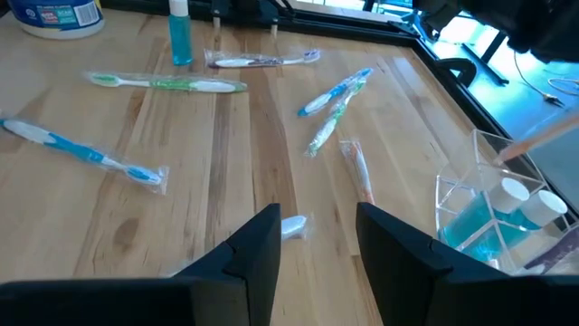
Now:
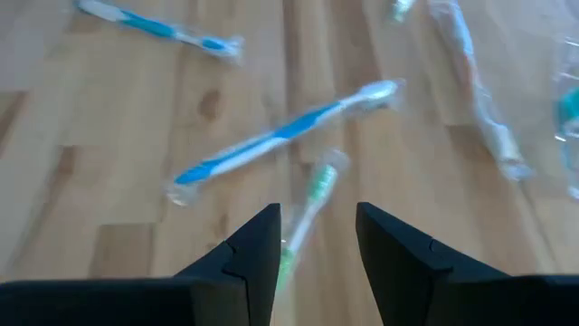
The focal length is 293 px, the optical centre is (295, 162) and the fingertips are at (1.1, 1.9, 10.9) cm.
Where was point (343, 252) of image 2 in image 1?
out of view
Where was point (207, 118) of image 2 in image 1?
[122, 248]
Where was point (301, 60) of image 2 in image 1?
[225, 189]
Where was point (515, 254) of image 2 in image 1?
out of view
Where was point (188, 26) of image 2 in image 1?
[117, 152]
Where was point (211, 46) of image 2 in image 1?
[137, 175]
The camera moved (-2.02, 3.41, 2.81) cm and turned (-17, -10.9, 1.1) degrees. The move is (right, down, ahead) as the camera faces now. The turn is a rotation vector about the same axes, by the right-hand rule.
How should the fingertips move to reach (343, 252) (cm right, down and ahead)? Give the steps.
Same point in image 1: out of view, so can't triangulate
Depth ≈ 19.4 cm
Right of the camera = (x - centre x) × depth / focal length = (343 - 295) × 19.4 / 293 = 3.2 cm
Down from the camera = (y - centre y) × depth / focal length = (252 - 162) × 19.4 / 293 = 6.0 cm
From the fingertips = (right, down, depth) - fingertips = (3.2, 6.0, 19.4) - (1.1, 1.9, 10.9) = (2.1, 4.1, 8.5) cm
Between the fingers? no
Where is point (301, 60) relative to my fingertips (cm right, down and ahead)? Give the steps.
Same point in image 1: (225, 189)
Lens distortion: small
Without the rotation = (225, 189) rotated by (17, 10.9, -1.1) degrees = (281, 102)
Disparity in y = 102 - 60 = 42 px
Pixels from centre = 102 - 162 = -60 px
Depth = (focal length × move down - pixels from centre × move ahead) / disparity = (293 × 3.41 - (-60) × 2.81) / 42 = (999.13 - (-168.6)) / 42 = 1167.73 / 42 = 27.8 cm
Right of the camera = (x - centre x) × depth / focal length = (301 - 295) × 27.8 / 293 = 0.6 cm
Down from the camera = (y - centre y) × depth / focal length = (60 - 162) × 27.8 / 293 = -9.7 cm
From the fingertips = (right, down, depth) - fingertips = (0.6, -9.7, 27.8) - (1.1, 1.9, 10.9) = (-0.5, -11.6, 16.9) cm
Between the fingers? no
